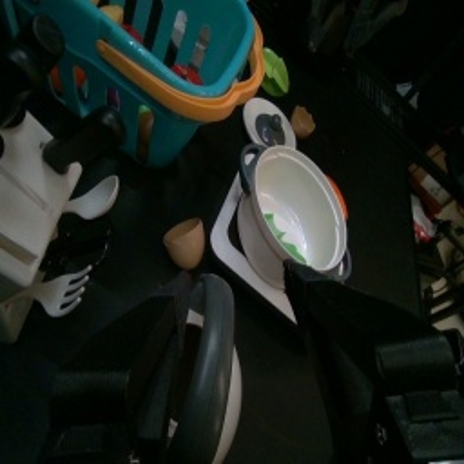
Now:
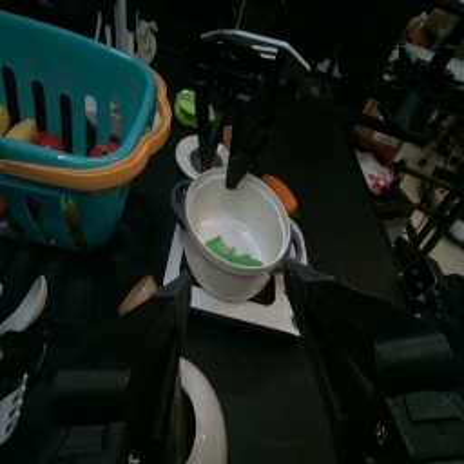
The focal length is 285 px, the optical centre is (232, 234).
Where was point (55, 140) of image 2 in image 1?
[137, 40]
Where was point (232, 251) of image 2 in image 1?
[282, 234]
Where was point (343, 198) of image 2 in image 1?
[389, 233]
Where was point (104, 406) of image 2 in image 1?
on the gripper
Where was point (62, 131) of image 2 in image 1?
[145, 34]
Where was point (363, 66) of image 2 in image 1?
[443, 108]
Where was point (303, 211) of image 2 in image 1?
[349, 226]
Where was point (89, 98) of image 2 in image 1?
[182, 14]
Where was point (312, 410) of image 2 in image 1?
[314, 420]
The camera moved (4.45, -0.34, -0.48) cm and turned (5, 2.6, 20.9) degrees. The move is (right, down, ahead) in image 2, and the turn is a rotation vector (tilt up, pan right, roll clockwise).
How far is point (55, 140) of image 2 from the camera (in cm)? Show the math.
Same point in image 1: (137, 40)
Lens distortion: small, but non-square pixels can throw off triangulation
Depth ≈ 38.6 cm
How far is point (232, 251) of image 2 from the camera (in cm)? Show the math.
Same point in image 1: (282, 234)
Lens distortion: small
With the camera's turn undone = (282, 234) rotated by (-5, -2.6, -20.9) degrees = (270, 243)
Parallax in x = 270 − 232 = 38 px
Pixels from centre = 270 − 232 = 38 px
Depth = (focal length × move right − pixels from centre × move ahead) ÷ parallax = (285 × 4.45 − 38 × (-0.48)) ÷ 38 = (1268.25 − (-18.24)) ÷ 38 = 1286.49 ÷ 38 = 33.9 cm
